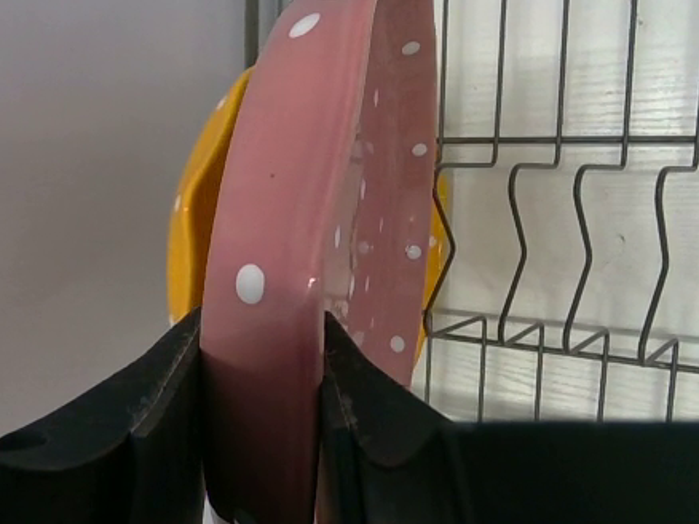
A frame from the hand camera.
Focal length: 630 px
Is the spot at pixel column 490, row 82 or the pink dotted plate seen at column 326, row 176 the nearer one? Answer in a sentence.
The spot at pixel column 490, row 82 and the pink dotted plate seen at column 326, row 176 differ in depth, and the closer of them is the pink dotted plate seen at column 326, row 176.
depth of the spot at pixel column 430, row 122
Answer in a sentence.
Looking through the camera, the spot at pixel column 430, row 122 is about 23 cm away.
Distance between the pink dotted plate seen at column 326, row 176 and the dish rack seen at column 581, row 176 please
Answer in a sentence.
As the crow flies, the pink dotted plate seen at column 326, row 176 to the dish rack seen at column 581, row 176 is 27 cm.
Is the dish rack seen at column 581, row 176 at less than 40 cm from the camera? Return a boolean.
true
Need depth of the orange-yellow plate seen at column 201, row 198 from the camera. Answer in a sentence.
The depth of the orange-yellow plate seen at column 201, row 198 is 22 cm.
